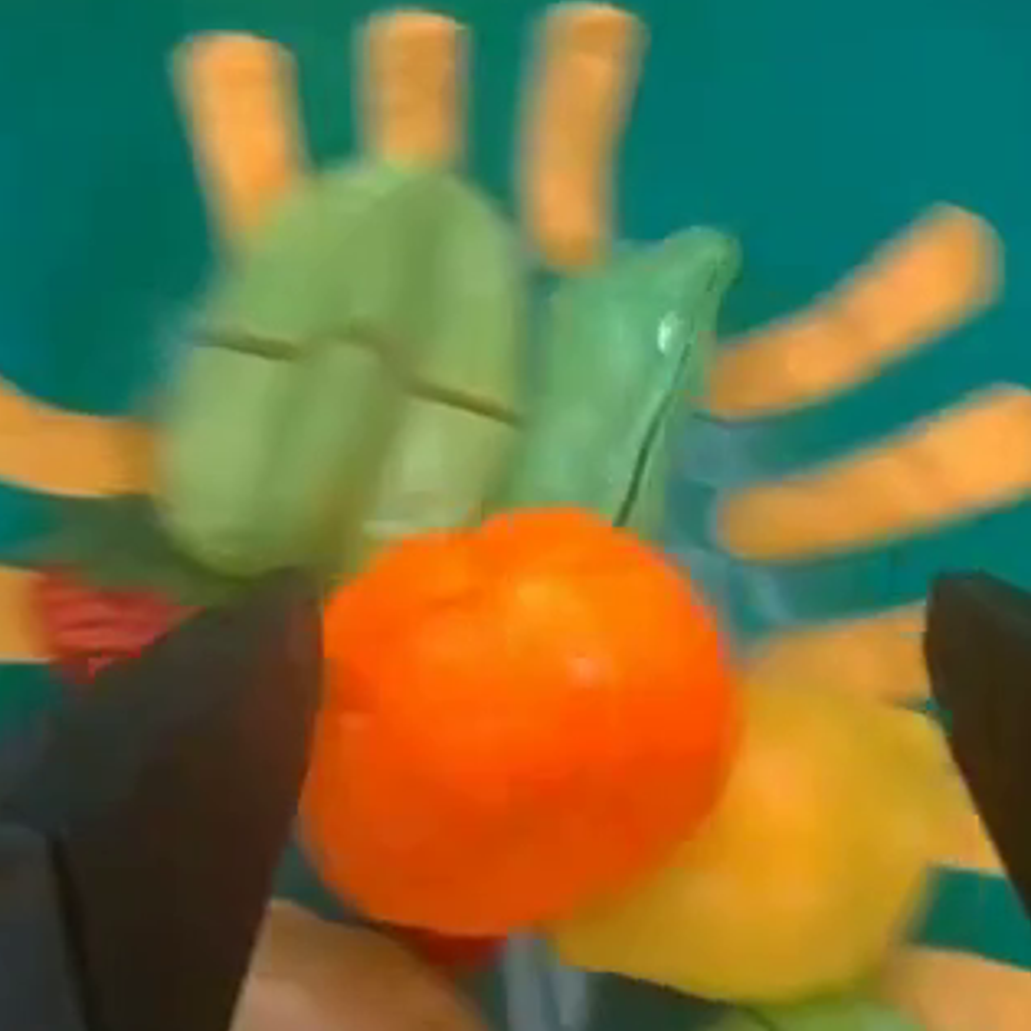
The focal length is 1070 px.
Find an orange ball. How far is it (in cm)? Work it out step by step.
Position in the image: (531, 695)
Endpoints: (463, 532), (559, 916)
Size in the image = √((559 − 463)² + (916 − 532)²) = 396 px
True size ≈ 4.3 cm
Distance from the camera = focal length × true size / size in the image = 1070 × 4.3 / 396 = 11.6 cm
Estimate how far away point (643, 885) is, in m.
0.133
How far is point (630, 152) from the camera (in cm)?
17.7
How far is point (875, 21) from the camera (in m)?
0.141
